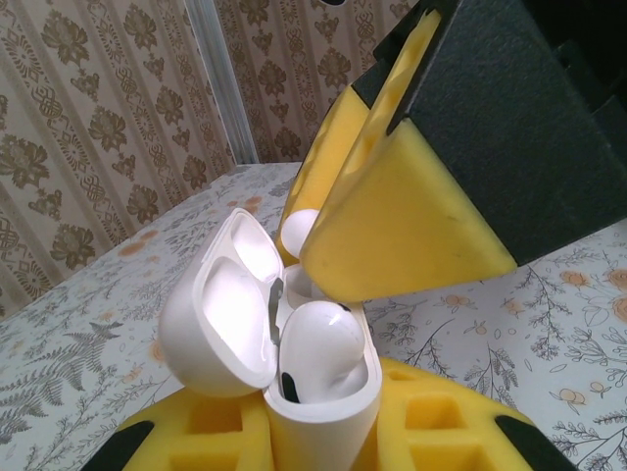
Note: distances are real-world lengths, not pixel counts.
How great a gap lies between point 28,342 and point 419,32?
508 mm

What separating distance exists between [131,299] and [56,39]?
40.2 centimetres

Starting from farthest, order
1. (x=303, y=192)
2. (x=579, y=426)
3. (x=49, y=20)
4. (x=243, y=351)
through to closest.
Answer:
(x=49, y=20) > (x=579, y=426) > (x=303, y=192) > (x=243, y=351)

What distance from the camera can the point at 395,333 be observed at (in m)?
0.325

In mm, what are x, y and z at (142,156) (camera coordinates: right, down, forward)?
(-312, -142, 680)

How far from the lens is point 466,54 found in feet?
0.209

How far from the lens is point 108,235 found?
0.631m

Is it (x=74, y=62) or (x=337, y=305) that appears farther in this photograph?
(x=74, y=62)

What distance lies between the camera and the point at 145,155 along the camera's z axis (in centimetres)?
68.6

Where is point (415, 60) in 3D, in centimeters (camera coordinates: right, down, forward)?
(2.1, -3.7, 8.0)

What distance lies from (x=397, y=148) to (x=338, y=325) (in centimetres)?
3.1

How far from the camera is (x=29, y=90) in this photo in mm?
522

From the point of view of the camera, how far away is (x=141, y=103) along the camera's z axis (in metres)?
0.673

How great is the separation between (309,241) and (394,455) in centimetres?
4.2

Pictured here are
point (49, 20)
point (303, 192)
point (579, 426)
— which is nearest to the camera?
point (303, 192)

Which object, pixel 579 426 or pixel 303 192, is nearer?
pixel 303 192

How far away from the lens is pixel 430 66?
0.205 feet

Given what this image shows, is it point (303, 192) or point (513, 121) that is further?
point (303, 192)

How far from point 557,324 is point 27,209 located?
0.643 meters

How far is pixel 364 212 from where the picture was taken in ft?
0.232

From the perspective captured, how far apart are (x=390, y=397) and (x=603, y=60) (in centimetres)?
8.2

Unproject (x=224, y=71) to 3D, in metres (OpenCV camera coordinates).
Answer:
(-0.195, -0.349, 0.805)

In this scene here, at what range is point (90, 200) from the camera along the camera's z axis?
60.2cm
